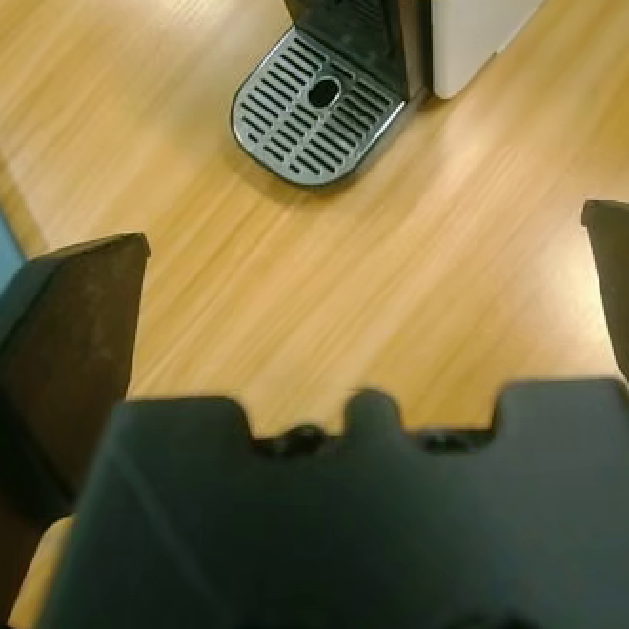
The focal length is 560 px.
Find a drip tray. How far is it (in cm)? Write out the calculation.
Position in the image: (309, 115)
Endpoints: (270, 170), (348, 61)
Span in pixels = √((348 - 270)² + (170 - 61)²) = 134 px
True span ≈ 7.4 cm
Depth = focal length × true span / span in pixels = 560 × 7.4 / 134 = 30.9 cm
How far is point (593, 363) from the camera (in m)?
0.29
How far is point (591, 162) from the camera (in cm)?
30.9
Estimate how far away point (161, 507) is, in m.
0.05
